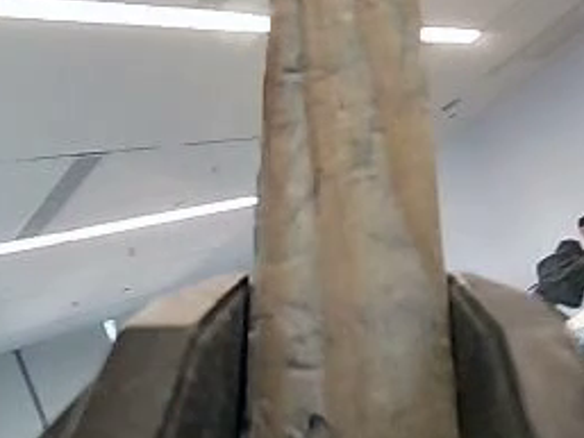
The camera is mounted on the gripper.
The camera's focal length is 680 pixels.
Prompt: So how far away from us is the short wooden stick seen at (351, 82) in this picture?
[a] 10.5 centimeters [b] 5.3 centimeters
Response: a

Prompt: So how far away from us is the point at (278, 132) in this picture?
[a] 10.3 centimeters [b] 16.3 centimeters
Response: a

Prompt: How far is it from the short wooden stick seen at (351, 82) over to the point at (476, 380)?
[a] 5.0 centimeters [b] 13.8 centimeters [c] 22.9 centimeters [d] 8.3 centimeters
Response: a

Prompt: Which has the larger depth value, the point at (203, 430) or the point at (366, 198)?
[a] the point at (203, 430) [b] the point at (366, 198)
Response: b

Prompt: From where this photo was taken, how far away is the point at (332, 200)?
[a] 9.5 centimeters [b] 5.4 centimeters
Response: a

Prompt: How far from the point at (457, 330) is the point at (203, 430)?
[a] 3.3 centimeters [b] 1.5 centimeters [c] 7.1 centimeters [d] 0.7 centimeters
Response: a

